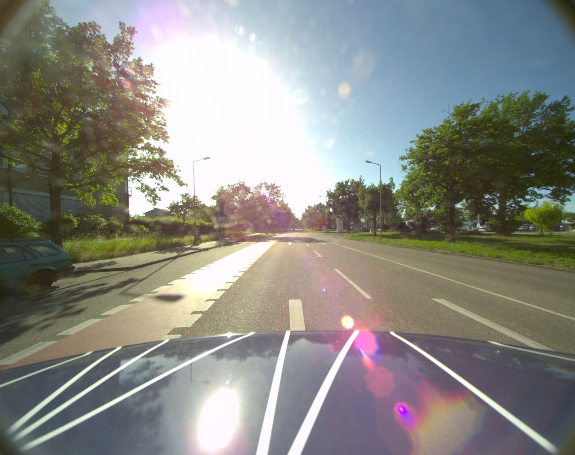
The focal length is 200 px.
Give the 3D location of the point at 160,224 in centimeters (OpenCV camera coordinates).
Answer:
(-1552, -68, 2453)

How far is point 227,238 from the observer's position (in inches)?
1174

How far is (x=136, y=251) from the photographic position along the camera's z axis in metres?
13.0

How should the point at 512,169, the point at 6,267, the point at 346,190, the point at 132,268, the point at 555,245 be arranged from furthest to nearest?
1. the point at 346,190
2. the point at 555,245
3. the point at 512,169
4. the point at 132,268
5. the point at 6,267

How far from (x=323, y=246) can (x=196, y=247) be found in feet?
35.9

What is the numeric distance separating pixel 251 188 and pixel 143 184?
32.3m

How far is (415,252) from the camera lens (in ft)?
44.8

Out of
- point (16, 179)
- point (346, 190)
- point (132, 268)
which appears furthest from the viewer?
point (346, 190)

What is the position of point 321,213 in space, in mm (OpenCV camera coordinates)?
(11840, -5850, 73590)

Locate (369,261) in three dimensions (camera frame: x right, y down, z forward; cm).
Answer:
(397, 154, 991)

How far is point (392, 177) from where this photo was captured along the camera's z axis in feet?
86.1

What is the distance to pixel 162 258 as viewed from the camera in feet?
38.4

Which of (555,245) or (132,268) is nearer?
(132,268)

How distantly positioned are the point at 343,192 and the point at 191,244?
27352mm

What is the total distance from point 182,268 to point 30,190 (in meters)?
17.5

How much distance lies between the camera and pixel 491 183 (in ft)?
38.5

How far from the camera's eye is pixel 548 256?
374 inches

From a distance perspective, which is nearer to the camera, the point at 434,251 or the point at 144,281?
the point at 144,281

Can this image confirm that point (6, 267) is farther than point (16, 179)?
No

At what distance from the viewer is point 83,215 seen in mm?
17759

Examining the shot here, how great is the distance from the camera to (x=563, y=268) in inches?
296

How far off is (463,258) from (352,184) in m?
29.3

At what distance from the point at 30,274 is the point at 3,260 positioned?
0.99 metres
